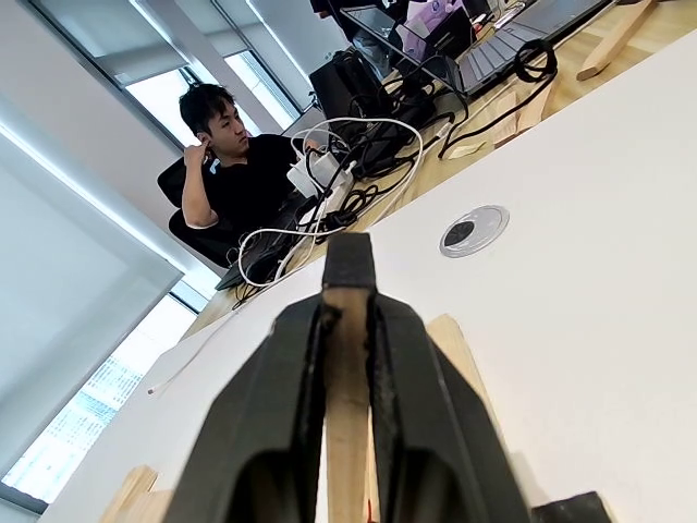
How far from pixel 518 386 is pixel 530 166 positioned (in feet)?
0.671

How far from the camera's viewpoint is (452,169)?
0.408 metres

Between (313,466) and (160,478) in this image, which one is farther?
(160,478)

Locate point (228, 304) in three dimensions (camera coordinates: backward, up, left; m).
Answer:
(-0.698, -0.051, 0.252)

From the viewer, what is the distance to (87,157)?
60.99 inches

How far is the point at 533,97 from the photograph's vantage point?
1.208 ft

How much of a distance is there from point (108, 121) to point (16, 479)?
1.655 m

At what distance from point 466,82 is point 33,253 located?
1870 mm

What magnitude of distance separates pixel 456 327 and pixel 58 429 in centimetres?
192.2

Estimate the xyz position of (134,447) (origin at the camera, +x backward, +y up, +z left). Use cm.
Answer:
(-45.4, -22.9, 29.2)

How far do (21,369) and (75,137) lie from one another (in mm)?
1053

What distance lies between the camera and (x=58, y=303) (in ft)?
4.874

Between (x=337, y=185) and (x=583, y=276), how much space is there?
525 millimetres

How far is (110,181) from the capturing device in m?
1.592

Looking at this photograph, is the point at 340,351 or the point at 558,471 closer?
the point at 340,351

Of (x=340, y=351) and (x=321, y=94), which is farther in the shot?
(x=321, y=94)

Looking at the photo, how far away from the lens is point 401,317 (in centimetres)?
8.0

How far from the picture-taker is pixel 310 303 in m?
0.086

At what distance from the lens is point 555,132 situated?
0.289 m

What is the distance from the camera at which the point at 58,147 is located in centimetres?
148.9

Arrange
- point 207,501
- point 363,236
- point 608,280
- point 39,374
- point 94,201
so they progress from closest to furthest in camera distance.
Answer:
point 207,501, point 363,236, point 608,280, point 39,374, point 94,201

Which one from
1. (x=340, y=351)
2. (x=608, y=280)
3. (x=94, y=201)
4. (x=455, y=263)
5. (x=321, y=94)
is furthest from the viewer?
(x=94, y=201)

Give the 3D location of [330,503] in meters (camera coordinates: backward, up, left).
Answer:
(-0.104, -0.070, 0.005)
